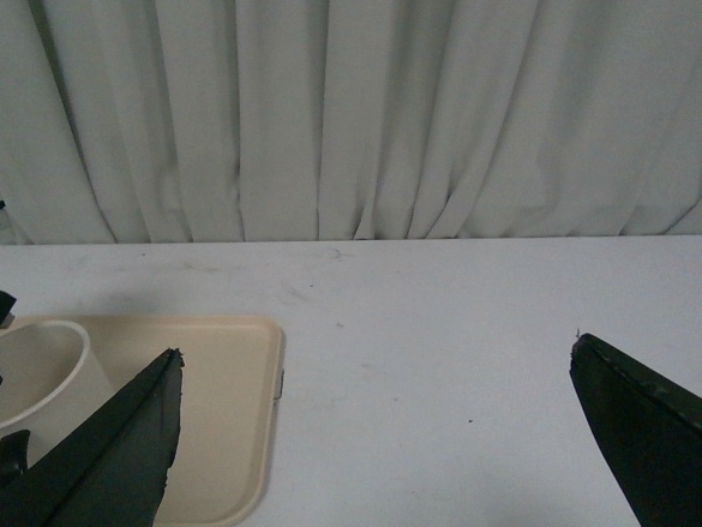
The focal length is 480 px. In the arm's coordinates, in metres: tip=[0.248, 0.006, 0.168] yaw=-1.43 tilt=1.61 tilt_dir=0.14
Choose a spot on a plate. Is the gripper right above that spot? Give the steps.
Plate: at (222, 414)
Where the gripper would land: below the image
Offset right in the image ≈ -0.094 m
Offset up in the image ≈ 0.212 m
Image right, in the arm's axes = (cos(yaw), sin(yaw)) = (cos(-1.43), sin(-1.43)) = (0.140, -0.990)
Image up, in the arm's axes = (-sin(yaw), cos(yaw)) = (0.990, 0.140)
Move = offset right * image right + offset up * image up = -0.094 * (0.140, -0.990) + 0.212 * (0.990, 0.140) = (0.197, 0.123) m
Goal = tip + move = (0.248, 0.006) + (0.197, 0.123) = (0.445, 0.129) m
Length of the move = sqrt(0.197^2 + 0.123^2) = 0.232 m
Lined up (within 0.02 m)? 0.232 >= 0.02, so no
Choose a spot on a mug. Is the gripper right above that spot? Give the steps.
Mug: at (48, 366)
Where the gripper would land: below the image
Offset right in the image ≈ -0.209 m
Offset up in the image ≈ 0.186 m
Image right, in the arm's axes = (cos(yaw), sin(yaw)) = (cos(-1.43), sin(-1.43)) = (0.140, -0.990)
Image up, in the arm's axes = (-sin(yaw), cos(yaw)) = (0.990, 0.140)
Move = offset right * image right + offset up * image up = -0.209 * (0.140, -0.990) + 0.186 * (0.990, 0.140) = (0.155, 0.233) m
Goal = tip + move = (0.248, 0.006) + (0.155, 0.233) = (0.403, 0.239) m
Length of the move = sqrt(0.155^2 + 0.233^2) = 0.280 m
Lined up (within 0.02 m)? 0.280 >= 0.02, so no
